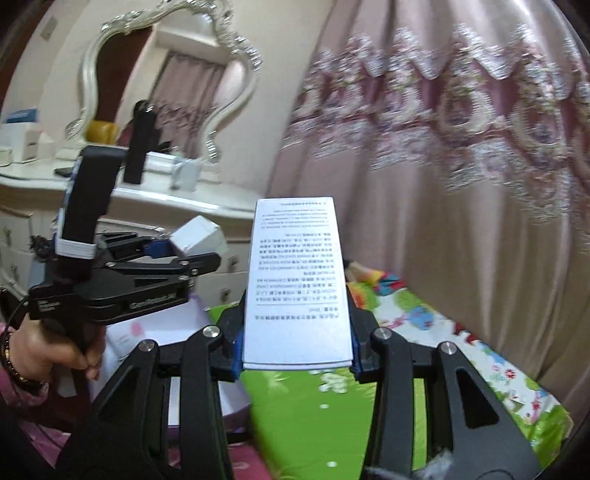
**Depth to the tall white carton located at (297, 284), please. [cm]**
In this image, the depth of the tall white carton located at (297, 284) is roughly 9.6 cm.

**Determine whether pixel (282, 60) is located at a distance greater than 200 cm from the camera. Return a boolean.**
False

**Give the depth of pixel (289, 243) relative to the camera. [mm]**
Measured from the camera, pixel (289, 243) is 109 mm away.

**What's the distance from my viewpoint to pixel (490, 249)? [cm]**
The camera sees pixel (490, 249) at a depth of 46.5 cm.

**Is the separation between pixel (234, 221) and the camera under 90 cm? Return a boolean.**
True

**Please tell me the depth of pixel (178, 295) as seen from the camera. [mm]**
Relative to the camera, pixel (178, 295) sits at a depth of 139 mm.

